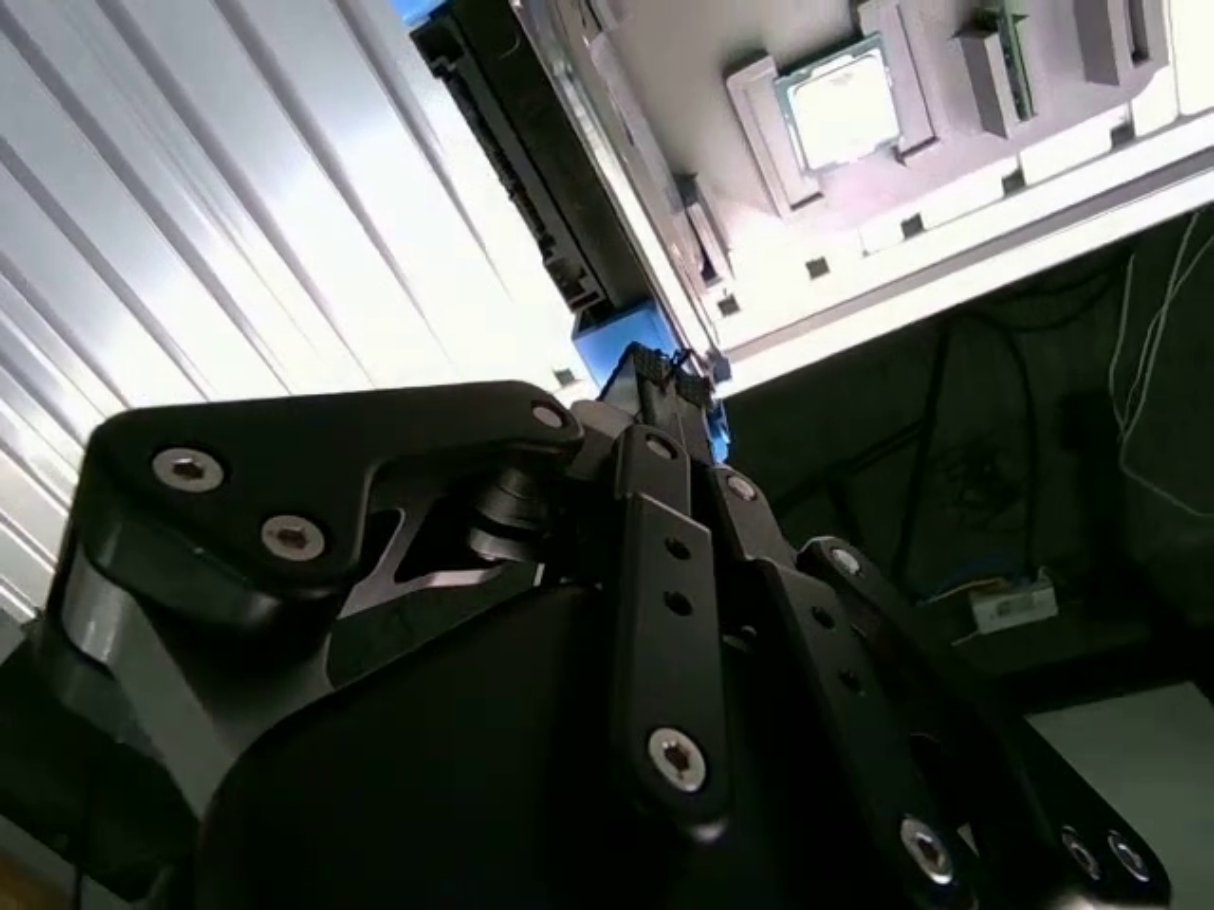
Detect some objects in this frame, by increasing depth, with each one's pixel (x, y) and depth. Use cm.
1. black plastic part: [478, 48], 13.6 cm
2. blue plastic part: [600, 347], 16.3 cm
3. silver computer chip: [839, 110], 26.0 cm
4. white cable: [1127, 419], 122.8 cm
5. white power adapter: [994, 611], 140.8 cm

